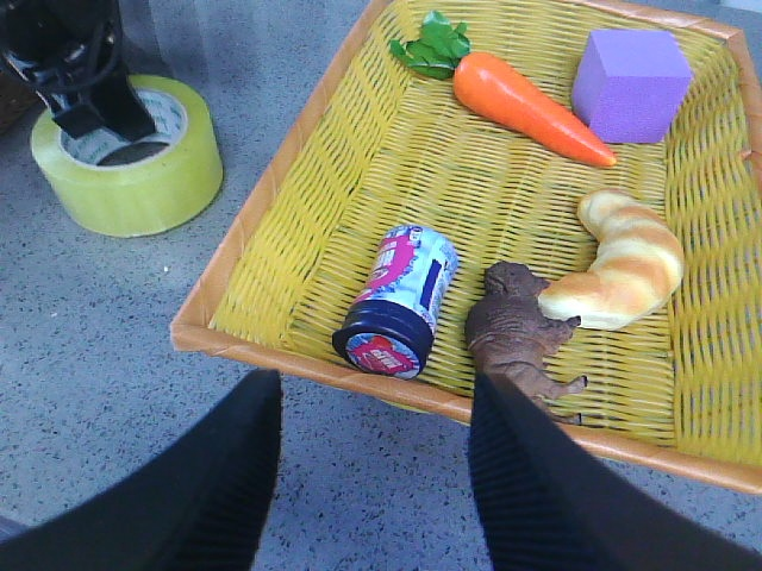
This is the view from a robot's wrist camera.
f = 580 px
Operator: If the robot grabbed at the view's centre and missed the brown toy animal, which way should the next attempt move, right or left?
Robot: right
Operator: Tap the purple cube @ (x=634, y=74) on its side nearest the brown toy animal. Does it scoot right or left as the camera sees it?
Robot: right
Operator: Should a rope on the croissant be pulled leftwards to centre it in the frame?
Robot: yes
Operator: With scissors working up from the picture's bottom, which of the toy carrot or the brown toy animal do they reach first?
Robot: the brown toy animal
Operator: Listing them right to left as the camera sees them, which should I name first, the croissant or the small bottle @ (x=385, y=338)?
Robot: the croissant
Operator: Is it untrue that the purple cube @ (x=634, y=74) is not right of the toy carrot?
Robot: yes
